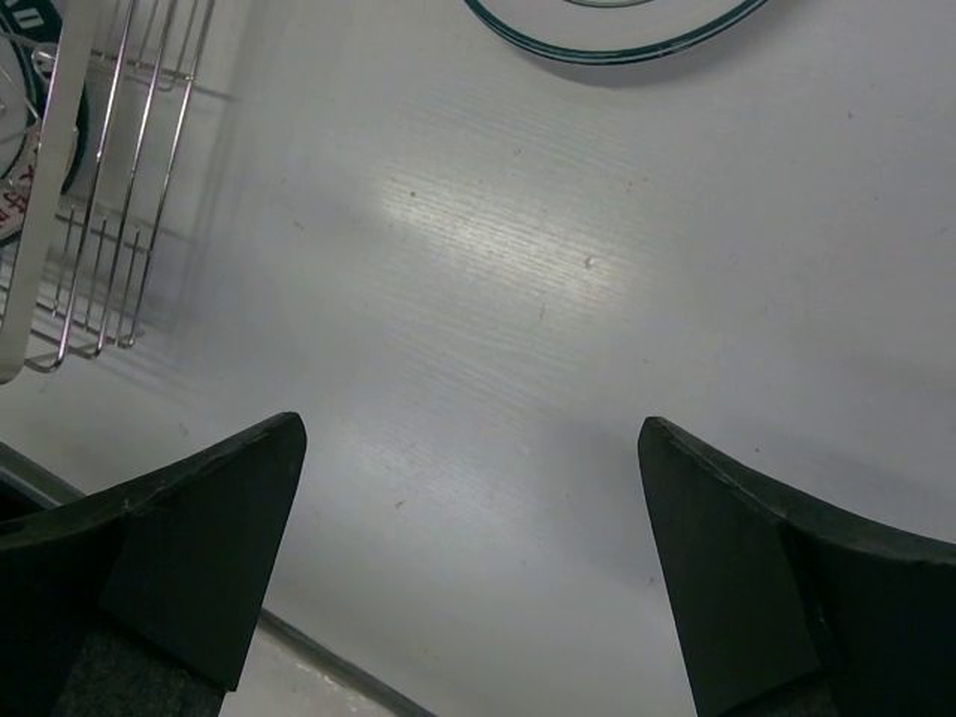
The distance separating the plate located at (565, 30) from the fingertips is 23.2 cm.
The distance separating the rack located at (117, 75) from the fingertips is 35.7 cm.
